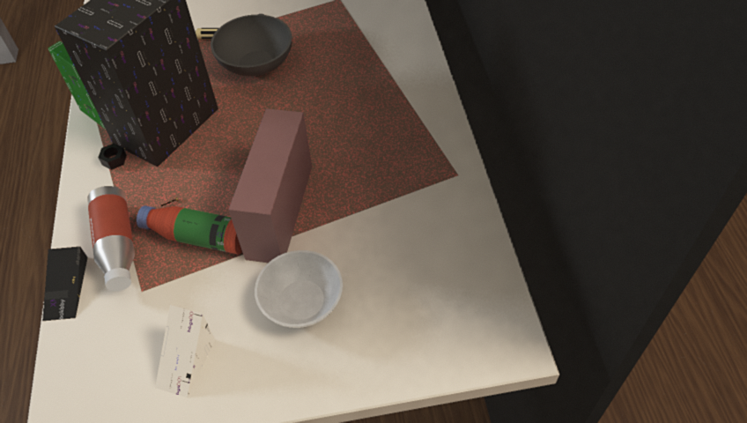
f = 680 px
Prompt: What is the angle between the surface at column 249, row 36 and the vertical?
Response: 44°.

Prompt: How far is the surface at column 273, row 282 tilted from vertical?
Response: 39°.

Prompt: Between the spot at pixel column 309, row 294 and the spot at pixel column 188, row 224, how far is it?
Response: 7.1 in.

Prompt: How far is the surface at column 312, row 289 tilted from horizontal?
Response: 0°.

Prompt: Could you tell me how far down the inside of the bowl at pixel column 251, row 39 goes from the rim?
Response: 1.8 in.

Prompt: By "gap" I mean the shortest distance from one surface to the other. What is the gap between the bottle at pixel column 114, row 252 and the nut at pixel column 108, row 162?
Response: 2.9 in.

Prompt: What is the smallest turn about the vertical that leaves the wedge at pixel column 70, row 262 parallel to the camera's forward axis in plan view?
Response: 2°.

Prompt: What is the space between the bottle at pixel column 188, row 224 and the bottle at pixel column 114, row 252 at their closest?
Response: 0.4 in.

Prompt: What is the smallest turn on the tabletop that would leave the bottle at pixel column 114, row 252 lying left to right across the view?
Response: 71°.

